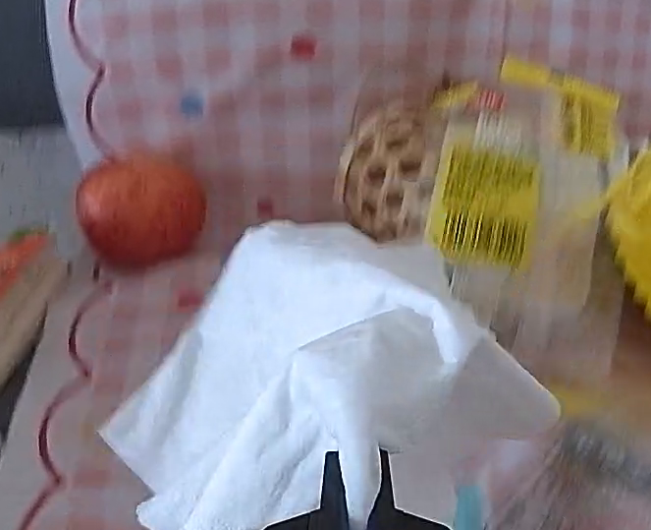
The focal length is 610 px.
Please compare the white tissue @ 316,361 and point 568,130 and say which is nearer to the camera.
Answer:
The white tissue @ 316,361.
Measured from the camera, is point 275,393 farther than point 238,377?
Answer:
No
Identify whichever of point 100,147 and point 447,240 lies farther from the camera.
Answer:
Point 100,147 lies farther out.
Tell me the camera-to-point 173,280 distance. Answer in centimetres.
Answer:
Close to 34.7 centimetres.
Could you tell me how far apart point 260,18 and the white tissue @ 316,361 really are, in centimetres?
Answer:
I'd say 27.6 centimetres.
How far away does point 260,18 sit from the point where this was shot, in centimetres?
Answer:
Around 33.7 centimetres.
